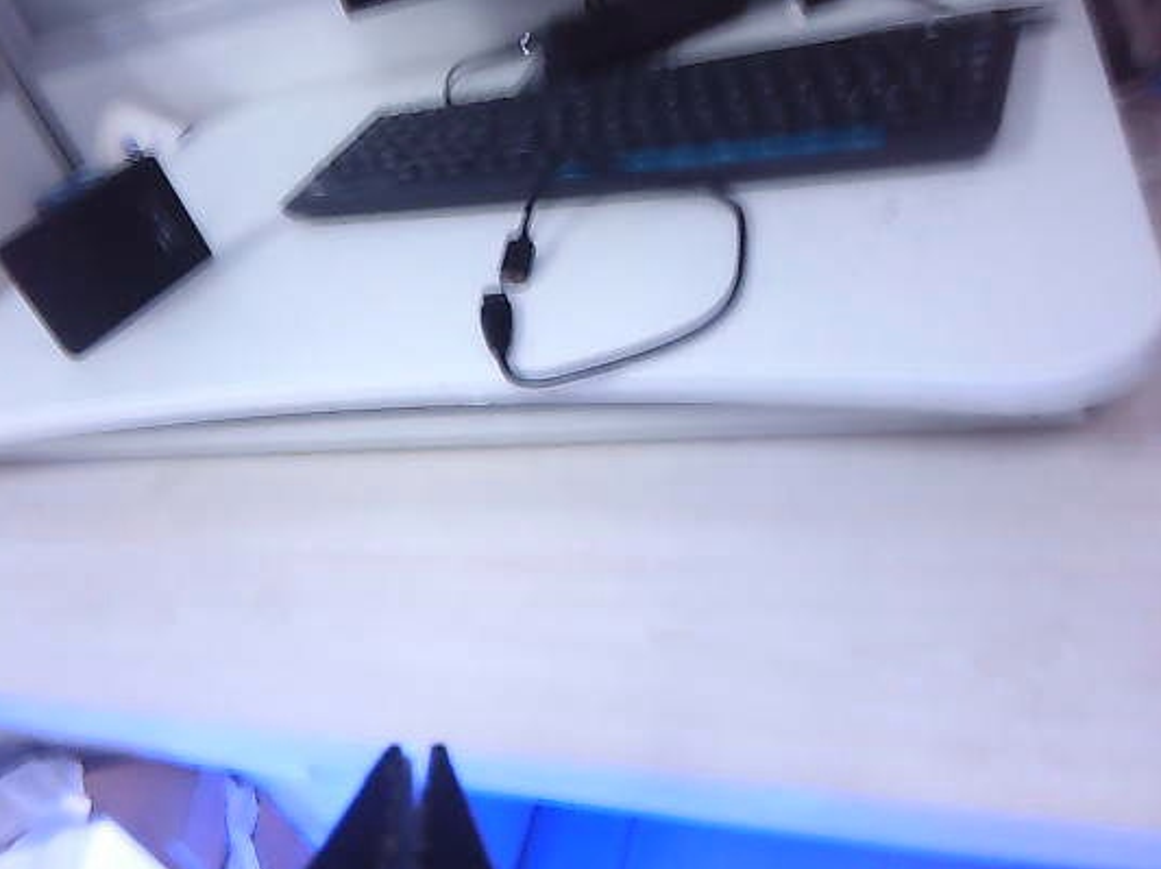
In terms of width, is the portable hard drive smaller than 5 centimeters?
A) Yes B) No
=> B) No
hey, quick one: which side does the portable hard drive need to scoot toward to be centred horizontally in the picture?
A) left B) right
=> B) right
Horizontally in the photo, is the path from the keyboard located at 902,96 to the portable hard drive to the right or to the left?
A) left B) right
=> A) left
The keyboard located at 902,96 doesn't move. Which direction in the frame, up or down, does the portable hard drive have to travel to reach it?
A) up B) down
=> A) up
